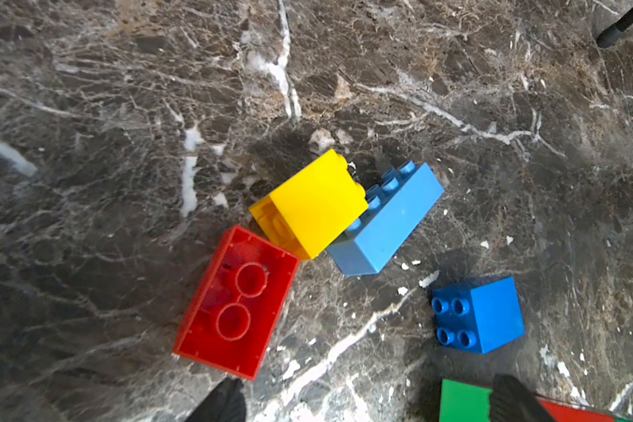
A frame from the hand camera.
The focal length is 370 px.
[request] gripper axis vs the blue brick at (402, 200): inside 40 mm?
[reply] Yep.
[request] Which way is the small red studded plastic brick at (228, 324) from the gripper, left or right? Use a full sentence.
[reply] Relative to the gripper, the small red studded plastic brick at (228, 324) is on the left.
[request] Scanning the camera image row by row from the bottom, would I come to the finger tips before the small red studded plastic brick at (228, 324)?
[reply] Yep.
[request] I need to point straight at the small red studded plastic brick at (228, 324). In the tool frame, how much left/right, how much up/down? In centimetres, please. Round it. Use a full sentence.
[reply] Move the gripper 5 cm to the left and 2 cm down.
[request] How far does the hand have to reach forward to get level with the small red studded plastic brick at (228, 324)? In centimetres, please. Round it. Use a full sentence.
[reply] Only counting the approach direction, the small red studded plastic brick at (228, 324) is forward of the fingertip plane by 4 cm.
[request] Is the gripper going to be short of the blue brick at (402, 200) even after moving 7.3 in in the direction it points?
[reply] Nope.
